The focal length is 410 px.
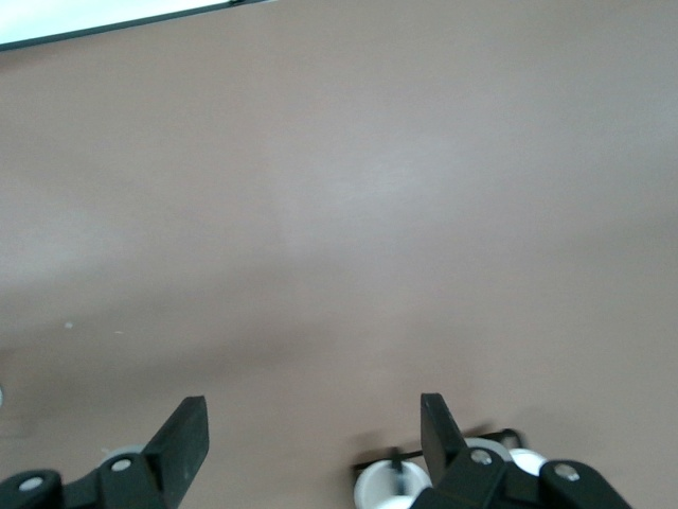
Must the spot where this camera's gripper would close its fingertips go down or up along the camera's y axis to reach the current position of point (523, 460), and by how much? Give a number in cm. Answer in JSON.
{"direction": "down", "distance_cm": 18.5}

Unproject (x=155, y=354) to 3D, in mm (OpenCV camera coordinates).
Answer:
(-265, 140, 579)

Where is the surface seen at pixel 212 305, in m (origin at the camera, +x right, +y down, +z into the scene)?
(-0.182, 0.070, 0.577)

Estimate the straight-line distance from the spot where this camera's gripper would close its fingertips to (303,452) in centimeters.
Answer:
49.8

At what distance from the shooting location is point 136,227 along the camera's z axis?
0.561m

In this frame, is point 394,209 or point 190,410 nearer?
point 190,410

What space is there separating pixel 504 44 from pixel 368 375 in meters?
0.505

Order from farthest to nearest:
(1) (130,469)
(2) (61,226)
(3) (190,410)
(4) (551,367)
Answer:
(4) (551,367), (2) (61,226), (3) (190,410), (1) (130,469)

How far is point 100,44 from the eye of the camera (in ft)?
1.758

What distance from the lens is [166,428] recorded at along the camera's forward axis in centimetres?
12.5

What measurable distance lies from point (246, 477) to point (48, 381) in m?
0.314

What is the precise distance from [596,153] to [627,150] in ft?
0.151

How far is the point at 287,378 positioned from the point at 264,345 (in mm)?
59

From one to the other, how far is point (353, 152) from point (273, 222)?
0.480ft

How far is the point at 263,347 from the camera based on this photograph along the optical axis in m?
0.586

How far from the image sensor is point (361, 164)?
0.568 m

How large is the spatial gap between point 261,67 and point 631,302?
634 millimetres

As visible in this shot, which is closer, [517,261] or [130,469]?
[130,469]

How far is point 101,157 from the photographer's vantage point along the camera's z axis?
0.550 m

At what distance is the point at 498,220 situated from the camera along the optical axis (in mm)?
585

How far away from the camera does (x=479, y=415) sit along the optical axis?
61.2cm

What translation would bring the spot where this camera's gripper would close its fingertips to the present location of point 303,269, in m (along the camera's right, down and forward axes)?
(-0.043, -0.040, 0.415)

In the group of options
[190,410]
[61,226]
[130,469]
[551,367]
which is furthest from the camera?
[551,367]

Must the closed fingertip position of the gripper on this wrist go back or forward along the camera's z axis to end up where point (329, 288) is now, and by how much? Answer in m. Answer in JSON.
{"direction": "forward", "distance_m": 0.419}

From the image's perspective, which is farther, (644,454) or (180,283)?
(644,454)

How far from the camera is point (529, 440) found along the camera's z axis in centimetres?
62.0

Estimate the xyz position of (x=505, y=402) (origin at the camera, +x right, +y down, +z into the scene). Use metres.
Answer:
(0.246, 0.220, 0.612)
